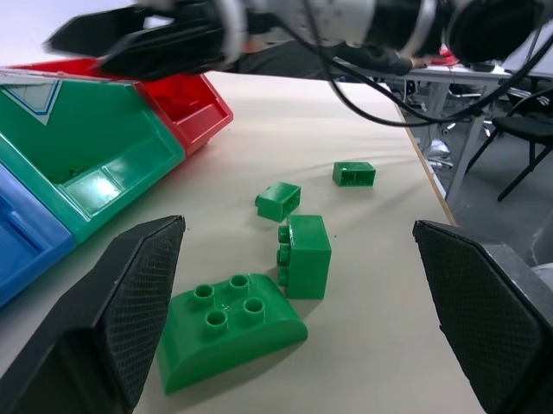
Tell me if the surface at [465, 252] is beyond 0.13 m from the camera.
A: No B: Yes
A: No
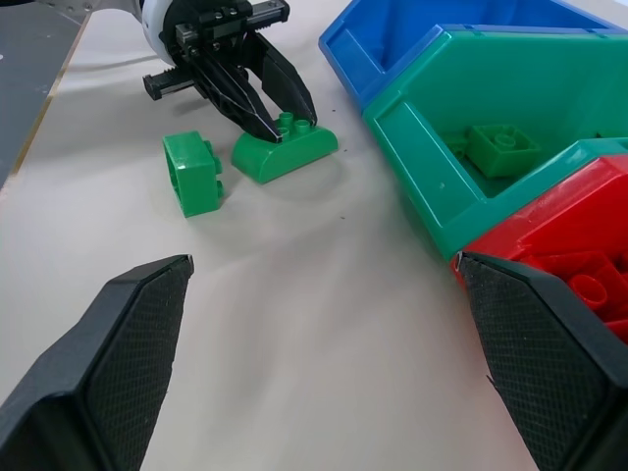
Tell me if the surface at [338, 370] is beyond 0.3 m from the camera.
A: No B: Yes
A: No
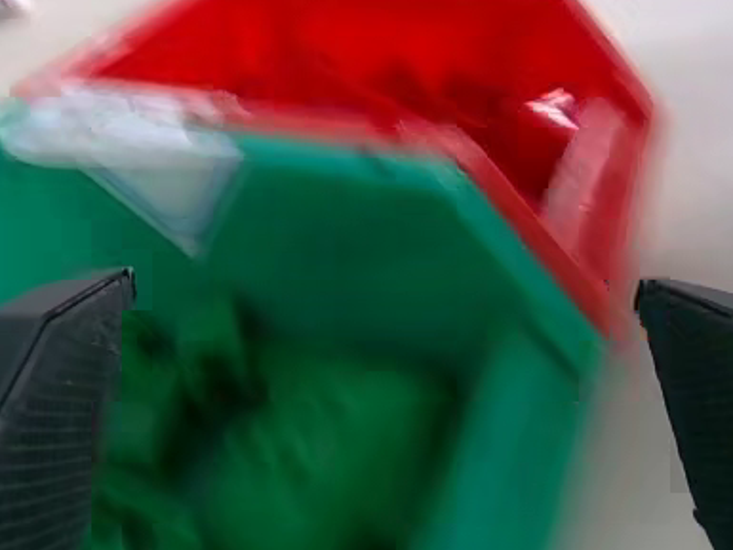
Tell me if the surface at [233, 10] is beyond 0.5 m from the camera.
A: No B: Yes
A: No
